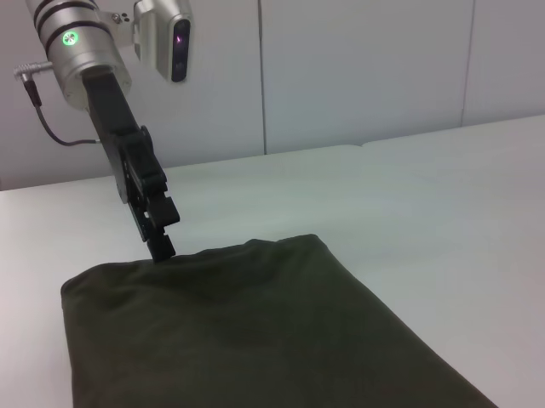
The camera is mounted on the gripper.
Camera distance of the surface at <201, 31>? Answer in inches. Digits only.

30.0

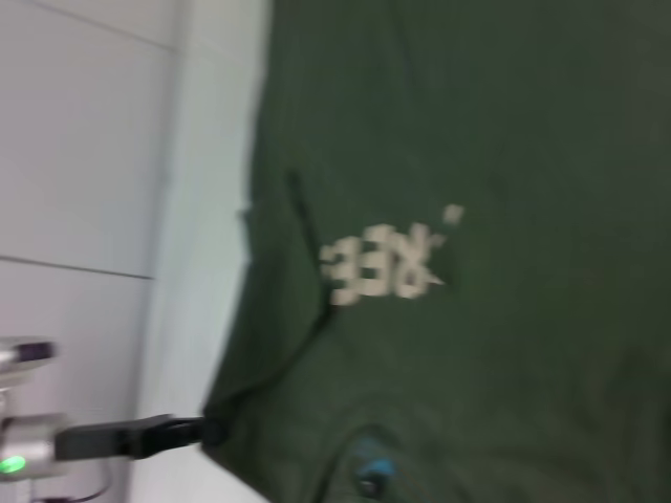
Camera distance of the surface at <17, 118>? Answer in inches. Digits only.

36.2

